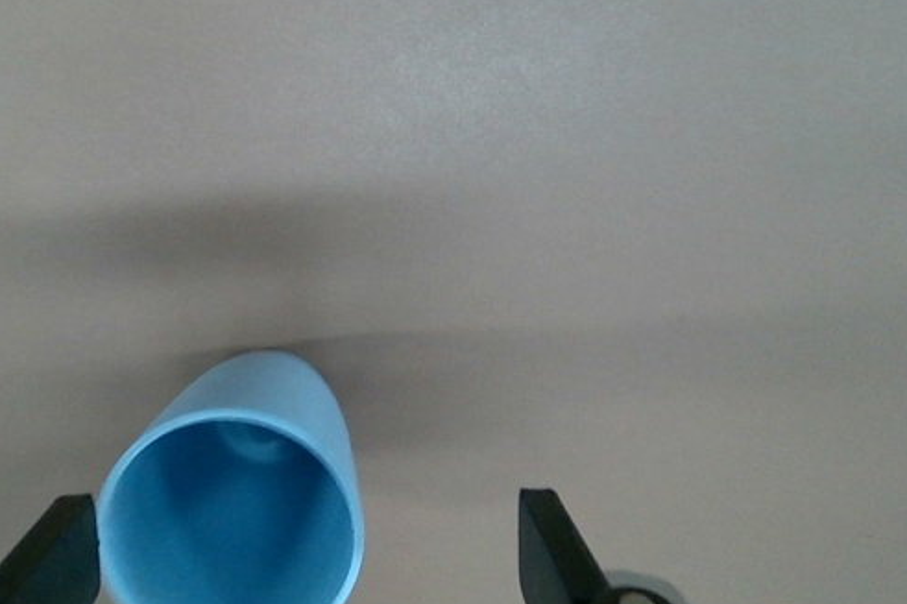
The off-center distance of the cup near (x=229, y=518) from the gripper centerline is 3.6 centimeters to the left.
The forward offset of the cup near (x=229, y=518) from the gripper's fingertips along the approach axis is 9.9 centimeters.
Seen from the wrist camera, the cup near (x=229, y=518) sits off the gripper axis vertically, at 5.5 centimeters down.
